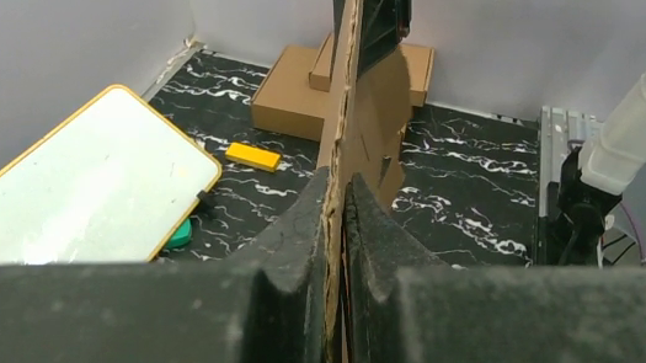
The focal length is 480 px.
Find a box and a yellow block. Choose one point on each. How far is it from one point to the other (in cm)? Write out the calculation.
Box: pixel (420, 57), depth ≈ 87.2 cm
Yellow block: pixel (241, 154), depth ≈ 79.4 cm
Offset across the image ≈ 34.9 cm
Depth offset = 87.2 − 79.4 = 7.8 cm
Total distance = √(offset across the image² + depth offset²) = √(34.9² + 7.8²) = 35.8 cm
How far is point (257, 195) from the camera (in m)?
0.750
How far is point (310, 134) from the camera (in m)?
0.829
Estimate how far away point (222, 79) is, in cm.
95.3
